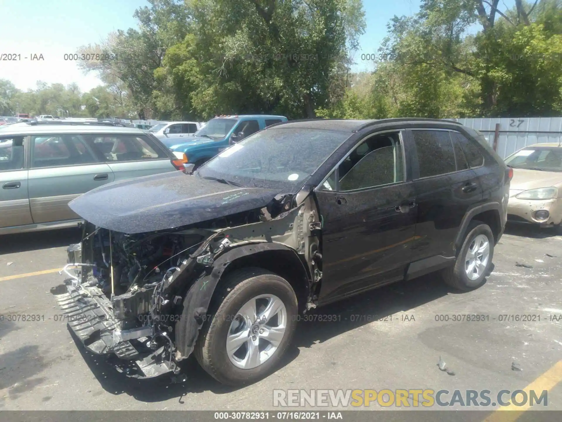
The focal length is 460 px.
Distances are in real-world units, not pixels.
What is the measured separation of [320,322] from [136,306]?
202cm

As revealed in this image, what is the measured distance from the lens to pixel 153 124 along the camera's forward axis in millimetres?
33906

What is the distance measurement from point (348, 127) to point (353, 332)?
1.92 m

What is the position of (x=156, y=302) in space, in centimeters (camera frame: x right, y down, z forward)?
(-83, 61, 307)

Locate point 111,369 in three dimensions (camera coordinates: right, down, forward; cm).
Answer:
(-133, 125, 362)

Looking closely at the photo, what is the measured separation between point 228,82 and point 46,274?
2055 centimetres

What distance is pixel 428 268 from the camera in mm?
4773

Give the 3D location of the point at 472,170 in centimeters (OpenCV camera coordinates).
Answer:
(214, -45, 516)

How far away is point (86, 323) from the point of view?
11.1ft

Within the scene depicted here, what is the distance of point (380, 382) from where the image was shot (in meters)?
3.53

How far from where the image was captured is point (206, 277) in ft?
10.3

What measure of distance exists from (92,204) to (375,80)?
1951 cm

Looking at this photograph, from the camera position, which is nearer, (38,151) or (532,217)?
(38,151)

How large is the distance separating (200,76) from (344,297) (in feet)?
89.1

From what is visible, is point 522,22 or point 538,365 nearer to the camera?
point 538,365

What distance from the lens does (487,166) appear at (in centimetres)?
541

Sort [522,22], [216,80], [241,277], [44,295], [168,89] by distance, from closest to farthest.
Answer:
[241,277], [44,295], [522,22], [216,80], [168,89]

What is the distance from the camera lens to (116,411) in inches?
122

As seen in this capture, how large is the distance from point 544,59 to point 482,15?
14.4 feet

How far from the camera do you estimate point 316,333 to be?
4316 mm

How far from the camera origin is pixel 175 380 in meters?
3.17

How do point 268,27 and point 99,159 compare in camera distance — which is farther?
point 268,27

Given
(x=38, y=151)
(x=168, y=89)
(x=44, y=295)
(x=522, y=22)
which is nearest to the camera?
(x=44, y=295)
